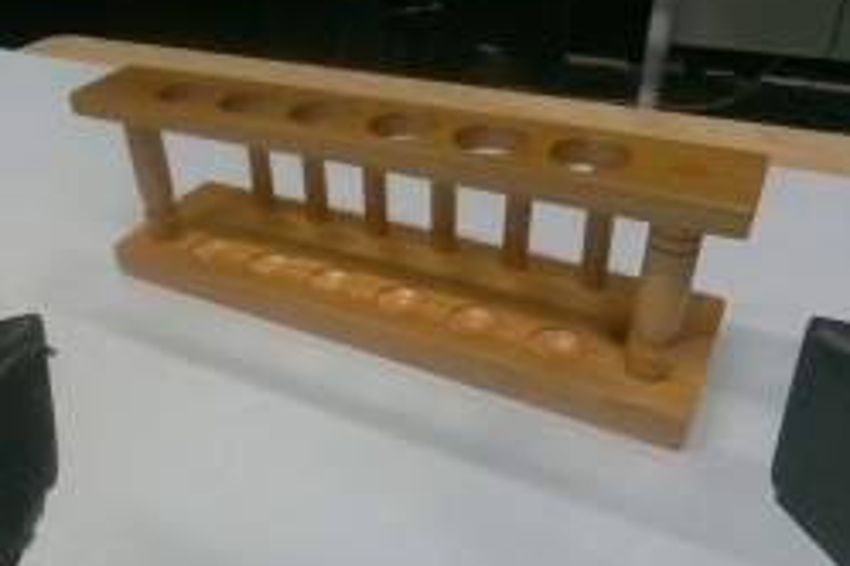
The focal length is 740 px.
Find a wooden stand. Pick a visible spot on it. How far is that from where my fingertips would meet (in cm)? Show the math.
Where the fingertips would meet: at (395, 345), depth ≈ 11.2 cm
Wooden stand: at (585, 342), depth ≈ 25.2 cm
Forward = object depth − fingertip depth = 25.2 − 11.2 = 14.0 cm
Right of the fingertips ≈ 7.6 cm
Down from the fingertips ≈ 0.7 cm
Straight-line distance = √(forward² + right² + down²) = √(14.0² + 7.6² + 0.7²) = 15.9 cm
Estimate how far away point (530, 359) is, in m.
0.248
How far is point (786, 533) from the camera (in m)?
0.204
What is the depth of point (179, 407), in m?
0.265
